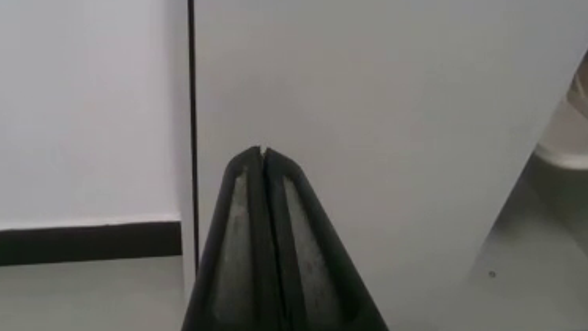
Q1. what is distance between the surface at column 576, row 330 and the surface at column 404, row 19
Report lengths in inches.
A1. 21.0 inches

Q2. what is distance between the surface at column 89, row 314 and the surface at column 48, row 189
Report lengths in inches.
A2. 8.0 inches

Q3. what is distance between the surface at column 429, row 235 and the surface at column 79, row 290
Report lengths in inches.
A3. 22.2 inches

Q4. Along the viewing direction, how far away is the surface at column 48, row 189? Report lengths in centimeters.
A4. 72.9 centimeters

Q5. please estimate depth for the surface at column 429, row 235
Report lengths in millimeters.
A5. 473 millimeters

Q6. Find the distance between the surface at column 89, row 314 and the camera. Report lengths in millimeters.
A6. 747 millimeters

